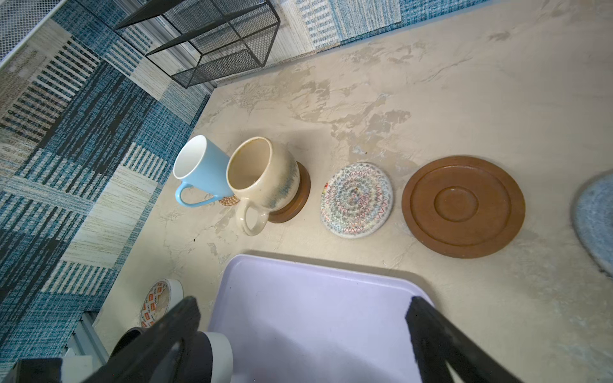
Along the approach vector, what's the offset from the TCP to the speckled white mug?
approx. 19.9 centimeters

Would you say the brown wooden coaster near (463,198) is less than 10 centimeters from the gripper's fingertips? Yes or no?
no

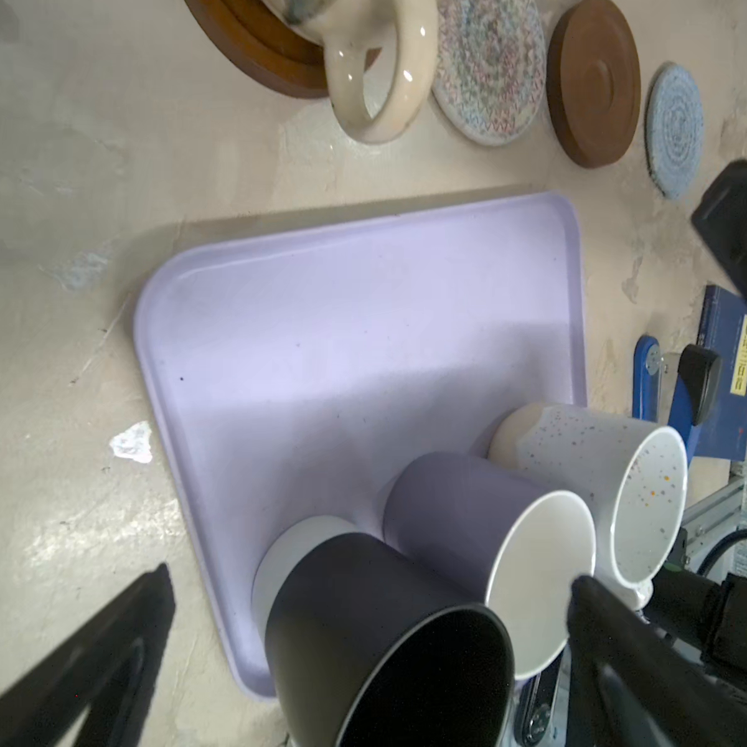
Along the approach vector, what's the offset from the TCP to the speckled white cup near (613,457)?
approx. 12.4 centimeters

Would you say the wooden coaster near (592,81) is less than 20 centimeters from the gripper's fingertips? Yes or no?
no

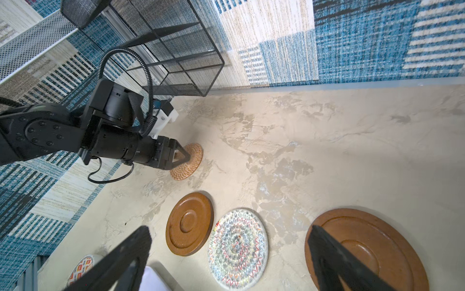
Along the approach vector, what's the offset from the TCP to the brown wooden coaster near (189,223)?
approx. 16.5 centimeters

